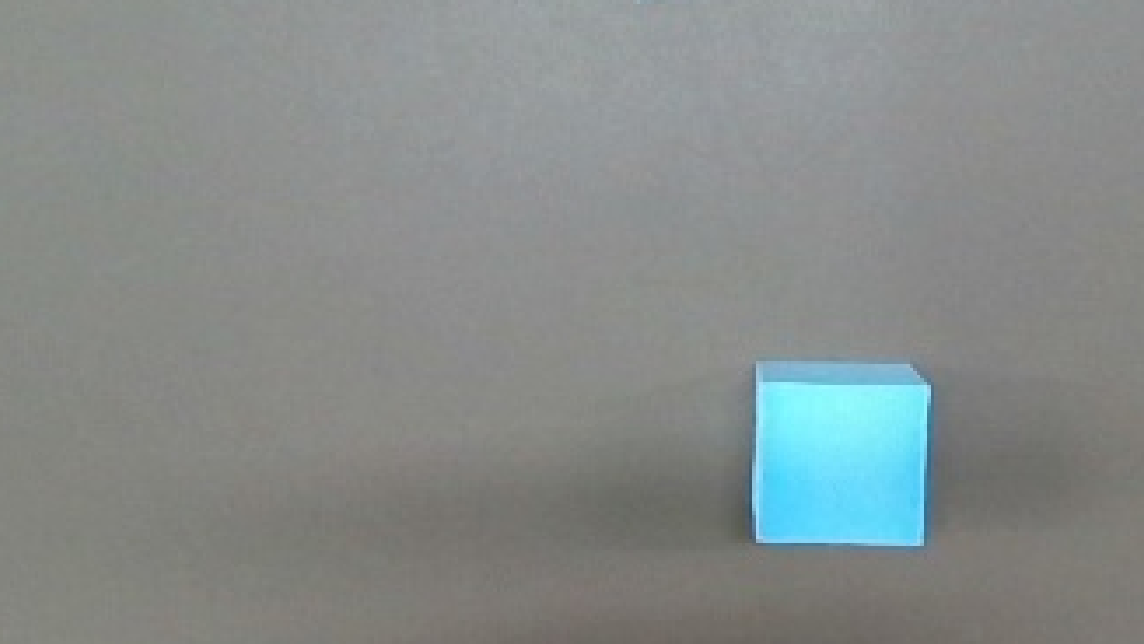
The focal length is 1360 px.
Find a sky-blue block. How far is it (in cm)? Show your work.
Pixel: (841, 428)
Opposite edges: (757, 449), (925, 455)
Size in pixels = √((925 - 757)² + (455 - 449)²) = 168 px
True size ≈ 6.2 cm
Depth = focal length × true size / size in pixels = 1360 × 6.2 / 168 = 50.2 cm
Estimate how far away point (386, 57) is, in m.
0.526
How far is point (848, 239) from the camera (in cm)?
53.7
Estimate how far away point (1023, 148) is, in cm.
53.0
